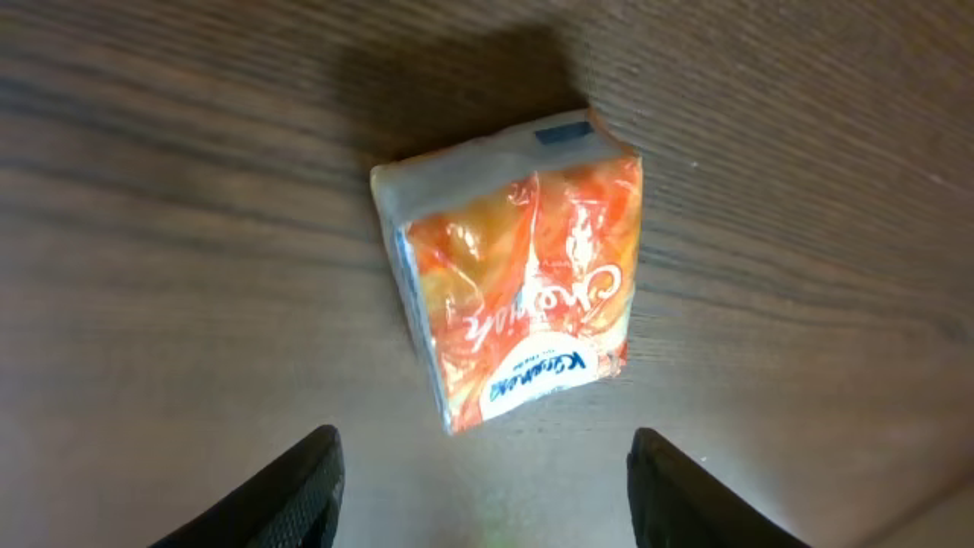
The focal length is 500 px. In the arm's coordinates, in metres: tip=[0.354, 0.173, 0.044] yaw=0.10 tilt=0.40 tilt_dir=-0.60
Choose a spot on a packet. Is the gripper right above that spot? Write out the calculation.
Packet: at (512, 207)
Spot straight below the gripper: (454, 375)
Error right in the image ≈ 0.014 m
Error up in the image ≈ 0.038 m
Image right, in the arm's axes = (cos(yaw), sin(yaw)) = (cos(0.10), sin(0.10)) = (0.995, 0.100)
Image up, in the arm's axes = (-sin(yaw), cos(yaw)) = (-0.100, 0.995)
Move = error right · image right + error up · image up = 0.014 · (0.995, 0.100) + 0.038 · (-0.100, 0.995) = (0.010, 0.039) m
New position = tip + move = (0.354, 0.173) + (0.010, 0.039) = (0.364, 0.212) m
Distance to move = √(0.010² + 0.039²) = 0.040 m
Lined up (within 0.02 m)? 0.040 ≥ 0.02, so no
